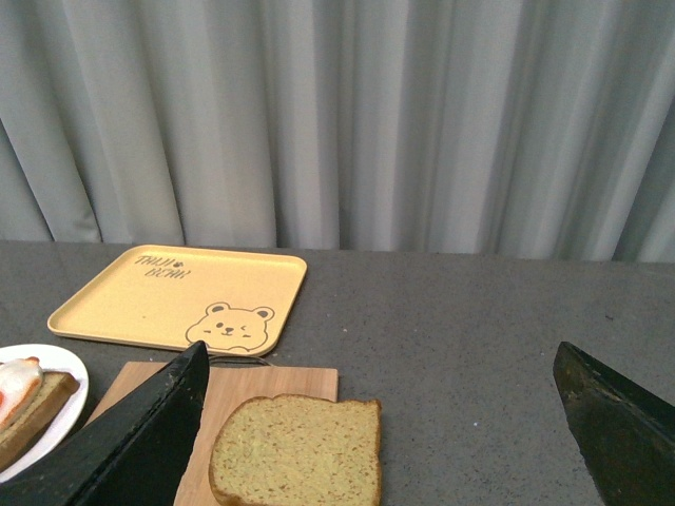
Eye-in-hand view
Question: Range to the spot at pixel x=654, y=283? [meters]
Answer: ~0.637 meters

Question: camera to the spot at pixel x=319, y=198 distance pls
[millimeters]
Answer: ~686 millimeters

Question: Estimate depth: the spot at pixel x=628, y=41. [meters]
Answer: ~0.571 meters

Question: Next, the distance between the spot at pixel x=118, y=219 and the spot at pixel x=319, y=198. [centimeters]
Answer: ~35.4 centimeters

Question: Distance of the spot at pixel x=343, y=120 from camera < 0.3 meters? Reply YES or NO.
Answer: NO

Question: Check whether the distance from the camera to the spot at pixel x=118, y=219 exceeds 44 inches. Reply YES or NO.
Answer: NO

